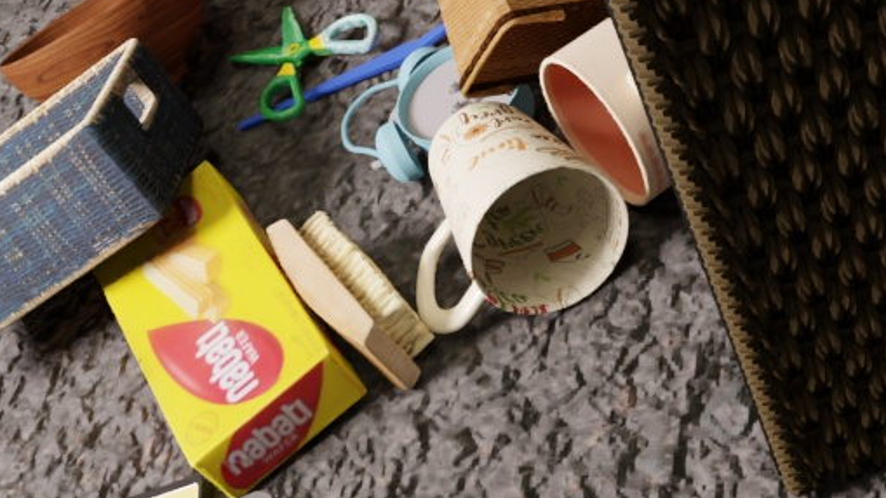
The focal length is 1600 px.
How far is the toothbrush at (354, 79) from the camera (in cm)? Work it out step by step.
Edges: (242, 130), (445, 30)
Actual size parallel to the image plane ≈ 13.7 cm
Apparent size = √((445 − 242)² + (130 − 30)²) = 226 px
Distance from the camera = focal length × actual size / apparent size = 1600 × 13.7 / 226 = 97.0 cm
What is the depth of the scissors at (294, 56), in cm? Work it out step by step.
Edges: (254, 120), (368, 15)
Actual size parallel to the image plane ≈ 9.7 cm
Apparent size = √((368 − 254)² + (120 − 15)²) = 155 px
Distance from the camera = focal length × actual size / apparent size = 1600 × 9.7 / 155 = 100.1 cm
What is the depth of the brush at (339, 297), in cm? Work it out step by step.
Edges: (266, 228), (412, 388)
Actual size parallel to the image plane ≈ 11.2 cm
Apparent size = √((412 − 266)² + (388 − 228)²) = 217 px
Distance from the camera = focal length × actual size / apparent size = 1600 × 11.2 / 217 = 82.6 cm
